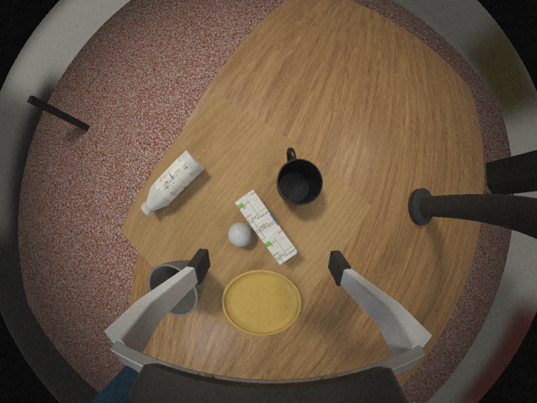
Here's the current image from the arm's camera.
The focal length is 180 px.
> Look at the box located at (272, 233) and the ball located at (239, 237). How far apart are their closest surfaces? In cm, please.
0.8 cm
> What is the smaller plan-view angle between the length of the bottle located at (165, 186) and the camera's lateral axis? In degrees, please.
42 deg
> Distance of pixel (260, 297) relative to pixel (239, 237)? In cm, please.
13.7 cm
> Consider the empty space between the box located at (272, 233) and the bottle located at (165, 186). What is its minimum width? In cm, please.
9.3 cm
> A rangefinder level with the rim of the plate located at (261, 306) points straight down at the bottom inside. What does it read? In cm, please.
1.0 cm
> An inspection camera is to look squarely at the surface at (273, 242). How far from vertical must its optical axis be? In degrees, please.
0 deg
